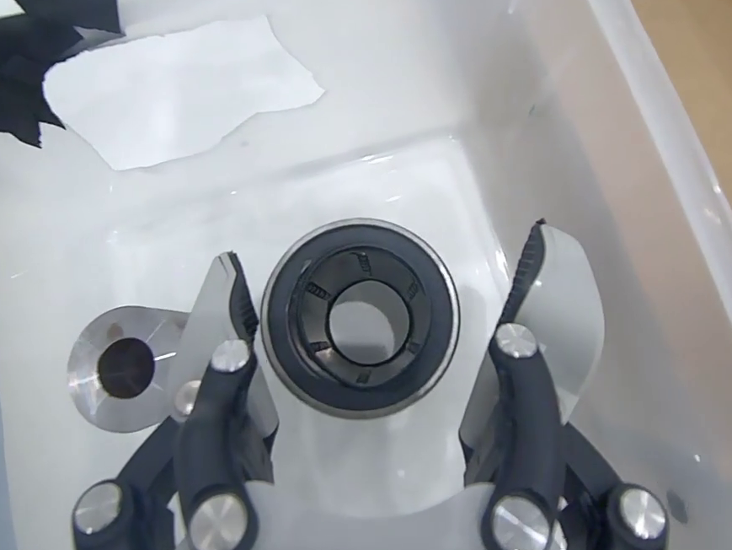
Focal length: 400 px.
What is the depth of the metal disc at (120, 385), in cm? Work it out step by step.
Real size: about 3.7 cm
Endpoints: (113, 431), (133, 306)
Size in pixels = sqrt((133 - 113)^2 + (431 - 306)^2) = 127 px
Distance = focal length * real size / size in pixels = 400 * 3.7 / 127 = 11.7 cm
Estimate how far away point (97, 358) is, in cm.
12.2
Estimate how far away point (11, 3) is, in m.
0.212
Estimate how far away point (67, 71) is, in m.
0.101
